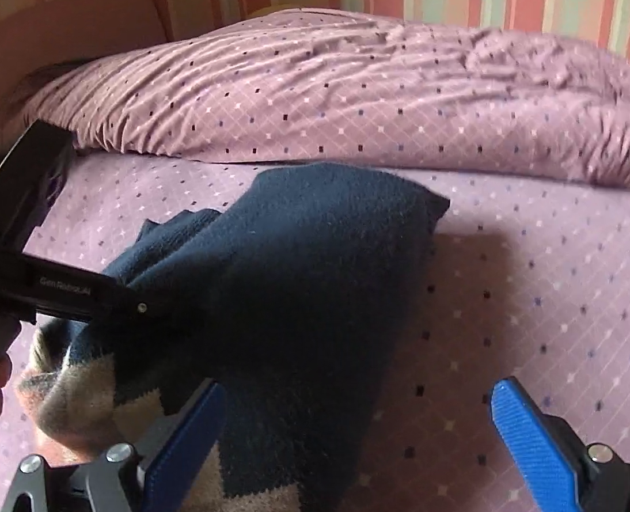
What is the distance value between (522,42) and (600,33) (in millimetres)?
845

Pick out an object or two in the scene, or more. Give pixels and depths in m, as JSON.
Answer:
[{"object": "navy knitted garment", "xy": [300, 304], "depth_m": 0.209}, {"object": "rolled purple duvet", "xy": [415, 91], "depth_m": 0.436}, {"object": "purple bed", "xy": [617, 304], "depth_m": 0.258}]

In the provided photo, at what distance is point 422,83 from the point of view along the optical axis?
1.450 feet

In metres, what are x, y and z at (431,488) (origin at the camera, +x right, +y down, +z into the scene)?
(0.071, 0.149, 0.184)

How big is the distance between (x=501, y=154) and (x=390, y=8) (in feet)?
3.362

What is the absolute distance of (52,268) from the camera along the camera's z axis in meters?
0.127

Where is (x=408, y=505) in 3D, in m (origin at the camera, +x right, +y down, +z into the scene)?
(0.054, 0.157, 0.178)

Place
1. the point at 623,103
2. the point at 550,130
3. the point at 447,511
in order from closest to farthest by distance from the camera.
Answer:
the point at 447,511 < the point at 550,130 < the point at 623,103

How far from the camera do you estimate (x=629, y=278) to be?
27.6cm

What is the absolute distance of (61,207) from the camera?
0.532 metres

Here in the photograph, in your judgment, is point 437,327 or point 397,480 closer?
point 397,480

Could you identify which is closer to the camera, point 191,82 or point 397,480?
point 397,480

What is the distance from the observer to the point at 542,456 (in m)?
0.067

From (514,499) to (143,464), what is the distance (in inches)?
8.81

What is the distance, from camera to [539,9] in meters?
0.856

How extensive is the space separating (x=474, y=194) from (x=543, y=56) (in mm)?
364

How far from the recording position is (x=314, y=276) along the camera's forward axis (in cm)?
22.1

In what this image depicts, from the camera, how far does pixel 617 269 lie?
0.288 m
